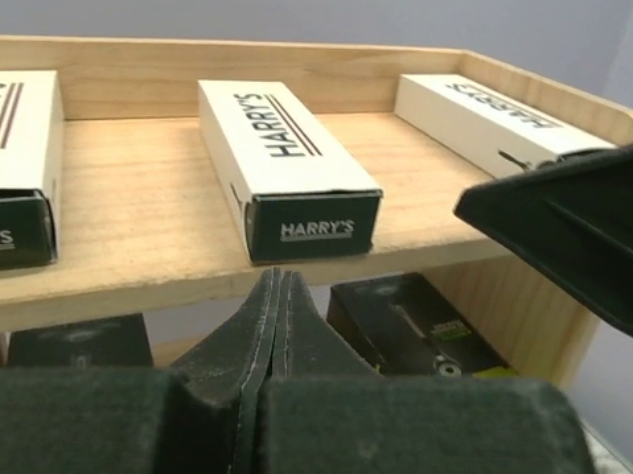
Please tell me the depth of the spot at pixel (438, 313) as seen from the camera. 0.466 m
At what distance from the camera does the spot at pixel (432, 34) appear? 0.544 m
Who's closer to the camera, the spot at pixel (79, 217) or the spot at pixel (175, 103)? The spot at pixel (79, 217)
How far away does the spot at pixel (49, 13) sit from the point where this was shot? 0.384 m
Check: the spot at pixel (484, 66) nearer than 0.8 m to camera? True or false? True
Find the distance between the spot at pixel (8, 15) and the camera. 0.373 m
